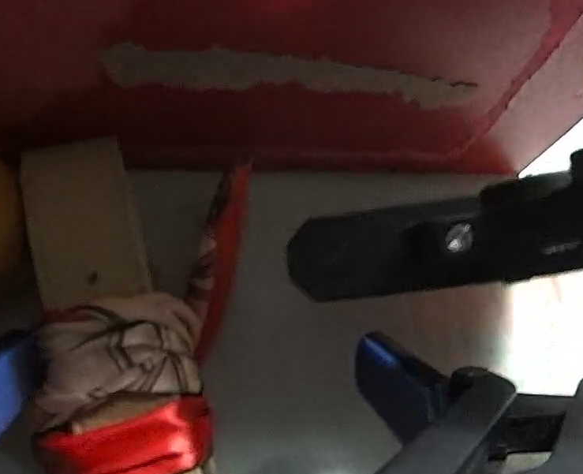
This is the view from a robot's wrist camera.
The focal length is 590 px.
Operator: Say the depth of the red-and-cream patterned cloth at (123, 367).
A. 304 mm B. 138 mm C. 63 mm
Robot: B. 138 mm
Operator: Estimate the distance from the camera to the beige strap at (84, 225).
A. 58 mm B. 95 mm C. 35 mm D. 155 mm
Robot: D. 155 mm
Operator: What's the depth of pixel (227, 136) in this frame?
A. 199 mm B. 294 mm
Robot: A. 199 mm
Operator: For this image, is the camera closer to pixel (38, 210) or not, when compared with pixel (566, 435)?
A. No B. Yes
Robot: A. No
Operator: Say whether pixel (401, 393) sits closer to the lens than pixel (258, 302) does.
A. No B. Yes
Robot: B. Yes
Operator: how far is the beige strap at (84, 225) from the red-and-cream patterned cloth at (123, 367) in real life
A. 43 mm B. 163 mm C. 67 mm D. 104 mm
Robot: A. 43 mm
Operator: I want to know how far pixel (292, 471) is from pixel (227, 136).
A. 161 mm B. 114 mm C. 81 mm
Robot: B. 114 mm
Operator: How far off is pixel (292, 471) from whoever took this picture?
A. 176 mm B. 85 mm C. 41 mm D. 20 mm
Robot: A. 176 mm
